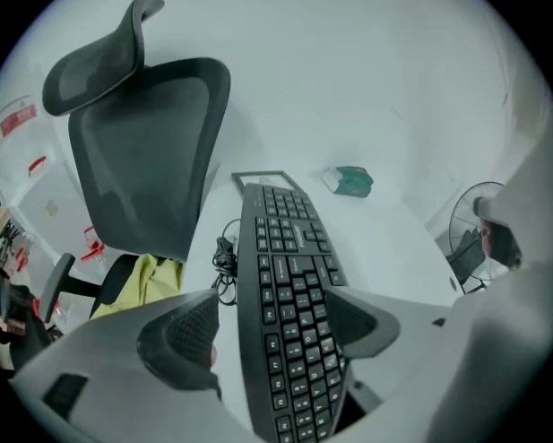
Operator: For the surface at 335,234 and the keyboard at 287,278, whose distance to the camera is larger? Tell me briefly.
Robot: The surface at 335,234 is more distant.
